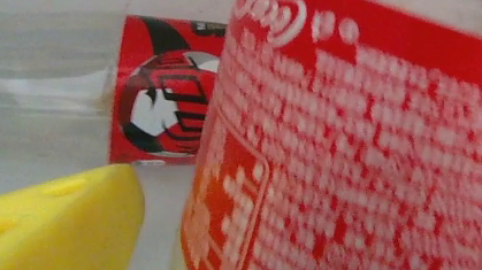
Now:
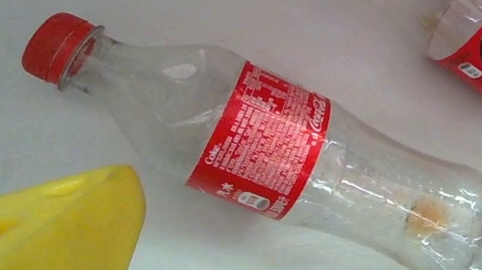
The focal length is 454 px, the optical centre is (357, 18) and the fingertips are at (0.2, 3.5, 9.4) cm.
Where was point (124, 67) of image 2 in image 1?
out of view
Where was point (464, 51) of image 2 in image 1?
[116, 155]
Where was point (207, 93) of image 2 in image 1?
out of view
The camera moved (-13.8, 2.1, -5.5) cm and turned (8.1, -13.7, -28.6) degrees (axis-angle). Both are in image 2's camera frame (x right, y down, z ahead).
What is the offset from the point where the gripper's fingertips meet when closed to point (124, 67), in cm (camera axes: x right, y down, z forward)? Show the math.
Same point in image 1: out of view, so can't triangulate
Depth by eye ≈ 19.6 cm
Right of the camera = (x - centre x) * depth / focal length = (124 - 357) * 19.6 / 454 = -10.1 cm
Down from the camera = (y - centre y) * depth / focal length = (67 - 18) * 19.6 / 454 = 2.1 cm
From the fingertips = (right, down, depth) - fingertips = (-10.1, 2.1, 19.6) - (0.2, 3.5, 9.4) = (-10.3, -1.4, 10.2) cm
Would closing now pinch that exact spot? no
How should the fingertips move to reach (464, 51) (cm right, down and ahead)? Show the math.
Same point in image 1: (116, 155)
Lens distortion: small
With the camera's turn undone = (116, 155) rotated by (-8.1, 13.7, 28.6) degrees = (185, 107)
Parallax in x = 185 - 464 = -279 px
Pixels from centre = 185 - 357 = -172 px
Depth = (focal length * move right - pixels from centre * move ahead) / parallax = (454 * (-13.8) - (-172) * (-5.5)) / (-279) = (-6265.2 - 946) / (-279) = -7211.2 / (-279) = 25.8 cm
Right of the camera = (x - centre x) * depth / focal length = (464 - 357) * 25.8 / 454 = 6.1 cm
Down from the camera = (y - centre y) * depth / focal length = (51 - 18) * 25.8 / 454 = 1.9 cm
From the fingertips = (right, down, depth) - fingertips = (6.1, 1.9, 25.8) - (0.2, 3.5, 9.4) = (5.9, -1.6, 16.4) cm
Would closing now pinch that exact spot? no
